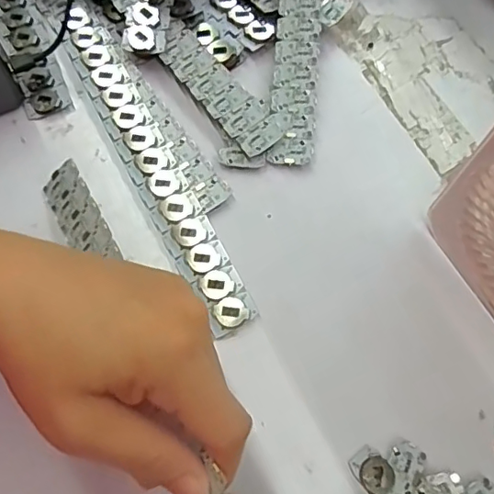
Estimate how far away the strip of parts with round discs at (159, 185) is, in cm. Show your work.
Endpoints: (76, 0), (252, 320)
True size ≈ 23.4 cm
Size in pixels = sqrt((252 - 76)^2 + (320 - 0)^2) = 365 px
Focal length ≈ 530 px
Depth = focal length * true size / size in pixels = 530 * 23.4 / 365 = 34.0 cm
